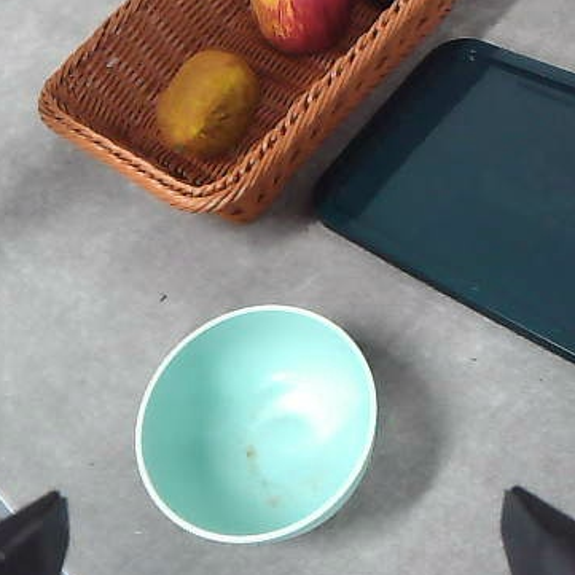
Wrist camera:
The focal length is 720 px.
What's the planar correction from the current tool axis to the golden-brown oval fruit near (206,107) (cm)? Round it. Left: 5cm and up: 5cm
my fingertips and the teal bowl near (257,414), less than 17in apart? Yes
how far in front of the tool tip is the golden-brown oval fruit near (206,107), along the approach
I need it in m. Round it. Roughly 0.37m
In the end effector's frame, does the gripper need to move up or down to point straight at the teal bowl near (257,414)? Down
